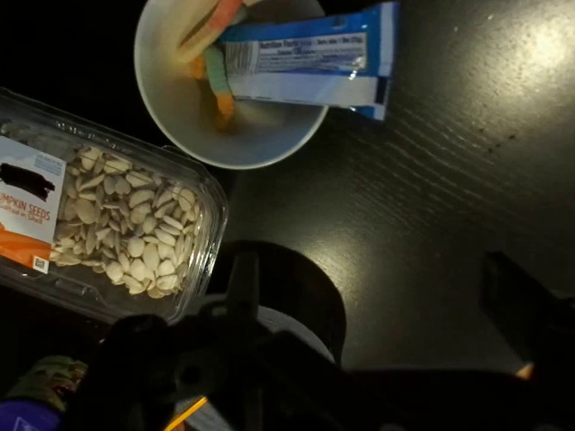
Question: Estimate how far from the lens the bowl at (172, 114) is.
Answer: 27 cm

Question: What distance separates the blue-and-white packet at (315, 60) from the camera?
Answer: 22 cm

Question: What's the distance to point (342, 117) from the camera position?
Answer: 31 cm

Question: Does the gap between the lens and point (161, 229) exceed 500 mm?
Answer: no

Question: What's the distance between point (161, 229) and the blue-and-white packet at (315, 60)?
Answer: 17 cm

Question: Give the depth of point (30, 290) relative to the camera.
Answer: 32 cm

